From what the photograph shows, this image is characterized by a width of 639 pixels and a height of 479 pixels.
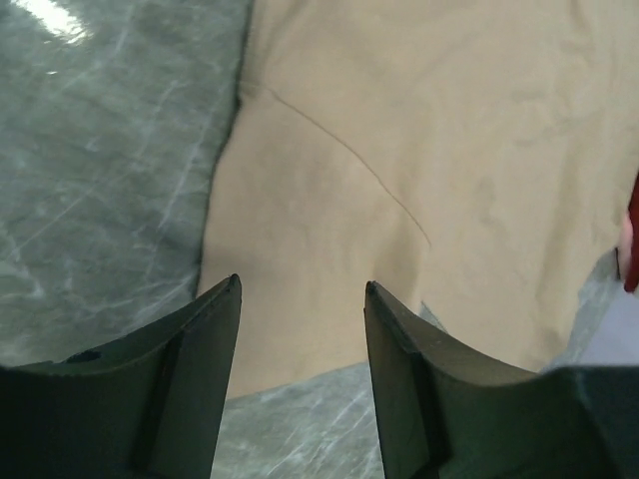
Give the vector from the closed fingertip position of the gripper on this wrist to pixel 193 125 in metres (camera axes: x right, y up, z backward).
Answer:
(-0.054, 0.074, -0.038)

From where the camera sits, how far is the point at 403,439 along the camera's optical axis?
0.083m

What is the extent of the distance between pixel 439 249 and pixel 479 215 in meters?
0.058

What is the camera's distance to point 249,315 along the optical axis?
0.796 ft

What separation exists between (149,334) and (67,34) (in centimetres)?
13.1

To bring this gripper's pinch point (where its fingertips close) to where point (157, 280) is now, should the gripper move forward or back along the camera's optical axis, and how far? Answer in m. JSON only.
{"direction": "forward", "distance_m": 0.052}

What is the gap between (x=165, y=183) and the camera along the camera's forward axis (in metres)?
0.188

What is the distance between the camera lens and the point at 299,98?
215mm

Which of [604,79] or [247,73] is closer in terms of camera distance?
[247,73]

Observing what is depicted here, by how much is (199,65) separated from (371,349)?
147 millimetres

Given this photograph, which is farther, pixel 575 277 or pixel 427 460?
pixel 575 277

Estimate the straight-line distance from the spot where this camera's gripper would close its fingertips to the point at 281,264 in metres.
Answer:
0.097

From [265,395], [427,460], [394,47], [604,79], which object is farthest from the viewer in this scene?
[604,79]

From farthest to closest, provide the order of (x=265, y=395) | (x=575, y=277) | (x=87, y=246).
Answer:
(x=575, y=277) → (x=265, y=395) → (x=87, y=246)

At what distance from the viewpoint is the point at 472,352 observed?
0.084m

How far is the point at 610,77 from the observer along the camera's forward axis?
431mm

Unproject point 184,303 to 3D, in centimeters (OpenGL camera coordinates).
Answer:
(-7.4, -3.4, -21.4)

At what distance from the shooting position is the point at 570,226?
1.626 ft

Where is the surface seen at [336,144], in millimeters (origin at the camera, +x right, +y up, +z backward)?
(12, 60, -240)

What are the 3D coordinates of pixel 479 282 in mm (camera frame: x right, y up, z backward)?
(167, -42, -401)

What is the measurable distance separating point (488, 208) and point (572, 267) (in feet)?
0.905

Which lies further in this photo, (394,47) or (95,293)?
(394,47)

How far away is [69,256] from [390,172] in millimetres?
199

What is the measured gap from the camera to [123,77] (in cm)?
16.4

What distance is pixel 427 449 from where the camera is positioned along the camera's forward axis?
0.215 ft

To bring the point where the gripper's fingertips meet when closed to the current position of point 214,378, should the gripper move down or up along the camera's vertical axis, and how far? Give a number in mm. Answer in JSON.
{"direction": "down", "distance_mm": 22}

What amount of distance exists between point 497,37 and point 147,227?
0.944ft
